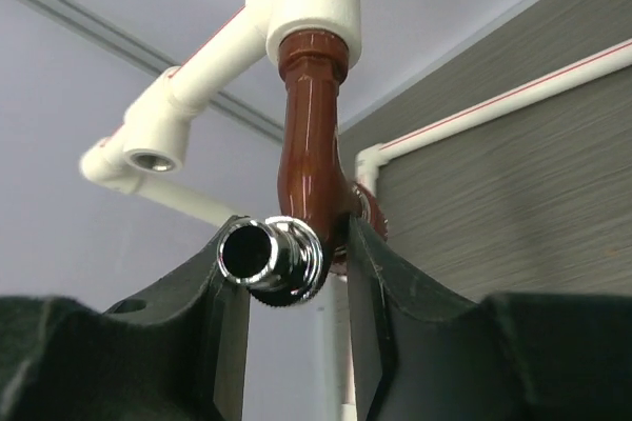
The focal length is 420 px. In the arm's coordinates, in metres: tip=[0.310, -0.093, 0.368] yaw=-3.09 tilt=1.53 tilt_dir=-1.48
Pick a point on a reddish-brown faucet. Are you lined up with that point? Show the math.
Reddish-brown faucet: pixel (315, 192)
Spot straight below the gripper: (601, 362)
Gap right in the picture ≈ 0.015 m, ignoring height (the point only appears left of the landing spot because of the viewpoint)
Gap up in the picture ≈ 0.002 m
Picture right, in the arm's axes = (cos(yaw), sin(yaw)) = (cos(-3.09), sin(-3.09)) = (-0.999, -0.052)
Picture up, in the arm's axes = (-sin(yaw), cos(yaw)) = (0.052, -0.999)
Move = gap right × picture right + gap up × picture up = 0.015 × (-0.999, -0.052) + 0.002 × (0.052, -0.999) = (-0.015, -0.003) m
New position = tip + move = (0.310, -0.093) + (-0.015, -0.003) = (0.295, -0.096) m
Length of the move = √((-0.015)² + (-0.003)²) = 0.015 m
Lined up (within 0.02 m)? 0.015 < 0.02, so yes
